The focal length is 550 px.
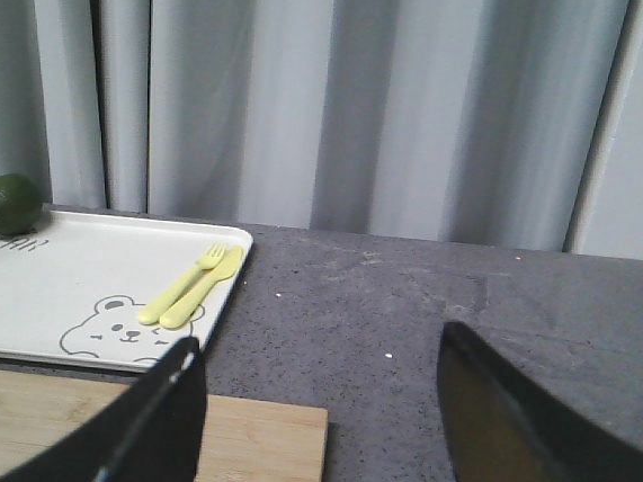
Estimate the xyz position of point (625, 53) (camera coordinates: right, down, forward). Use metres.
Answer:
(0.336, -0.208, 0.615)

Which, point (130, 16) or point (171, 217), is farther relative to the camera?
point (171, 217)

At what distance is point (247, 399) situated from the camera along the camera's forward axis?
41.2cm

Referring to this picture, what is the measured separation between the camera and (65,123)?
0.695 meters

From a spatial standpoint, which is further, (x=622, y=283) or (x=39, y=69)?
(x=39, y=69)

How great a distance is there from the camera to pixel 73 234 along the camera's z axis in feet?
2.162

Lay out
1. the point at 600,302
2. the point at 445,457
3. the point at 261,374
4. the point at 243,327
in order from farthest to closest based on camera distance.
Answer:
the point at 600,302, the point at 243,327, the point at 261,374, the point at 445,457

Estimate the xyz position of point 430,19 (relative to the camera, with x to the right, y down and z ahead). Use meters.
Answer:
(0.126, -0.255, 0.635)

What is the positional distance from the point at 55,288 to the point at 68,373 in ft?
0.449

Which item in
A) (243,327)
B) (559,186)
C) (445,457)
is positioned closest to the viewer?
(445,457)

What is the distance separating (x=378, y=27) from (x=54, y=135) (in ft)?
1.432

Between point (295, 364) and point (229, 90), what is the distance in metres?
0.393

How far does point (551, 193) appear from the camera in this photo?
696 mm

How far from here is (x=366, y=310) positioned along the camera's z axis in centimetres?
56.1

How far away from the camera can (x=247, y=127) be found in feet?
2.404

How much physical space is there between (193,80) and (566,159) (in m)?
0.465

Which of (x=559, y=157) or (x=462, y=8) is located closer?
(x=462, y=8)

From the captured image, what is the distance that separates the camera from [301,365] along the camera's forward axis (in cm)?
47.9

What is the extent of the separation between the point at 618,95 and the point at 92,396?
2.007 feet

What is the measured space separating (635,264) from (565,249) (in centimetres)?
7.9

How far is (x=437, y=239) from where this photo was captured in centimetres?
73.5

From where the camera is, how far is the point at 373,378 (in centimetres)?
46.8

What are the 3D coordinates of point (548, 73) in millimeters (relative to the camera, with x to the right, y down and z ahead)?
(269, -198, 656)
